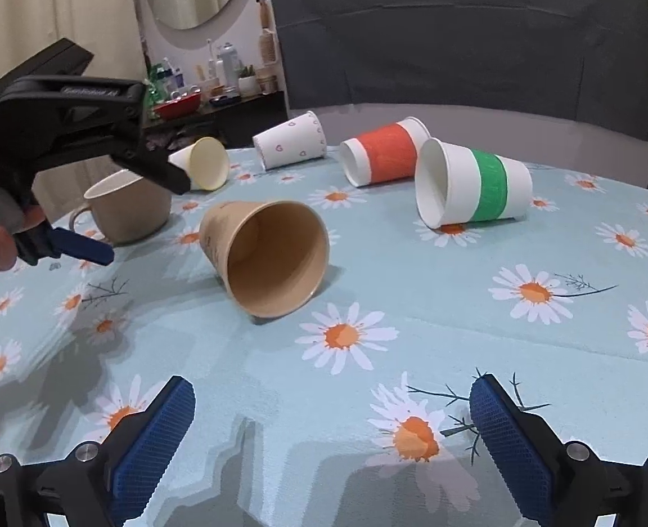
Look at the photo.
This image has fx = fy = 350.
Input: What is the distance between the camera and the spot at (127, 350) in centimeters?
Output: approx. 20.0 cm
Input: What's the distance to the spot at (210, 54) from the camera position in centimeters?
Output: approx. 109.8 cm
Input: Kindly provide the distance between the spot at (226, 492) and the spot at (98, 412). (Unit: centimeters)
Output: approx. 9.9 cm
